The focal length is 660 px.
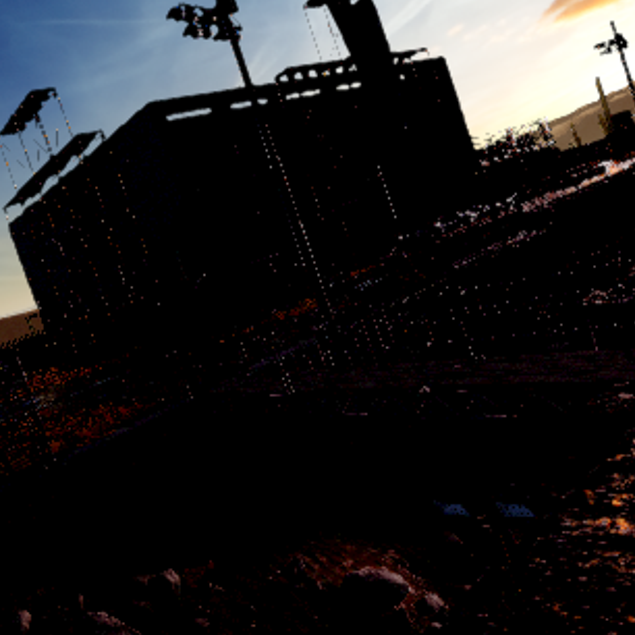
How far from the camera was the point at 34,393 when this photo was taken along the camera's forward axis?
32.9 metres

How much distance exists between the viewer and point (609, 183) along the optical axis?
149ft

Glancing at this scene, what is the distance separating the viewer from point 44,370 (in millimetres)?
43039

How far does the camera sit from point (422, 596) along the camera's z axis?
17.7 metres

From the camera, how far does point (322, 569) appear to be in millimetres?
16976

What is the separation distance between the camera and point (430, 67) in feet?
149

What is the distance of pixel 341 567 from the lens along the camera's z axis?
17.5 meters

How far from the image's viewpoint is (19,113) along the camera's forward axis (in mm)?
39450
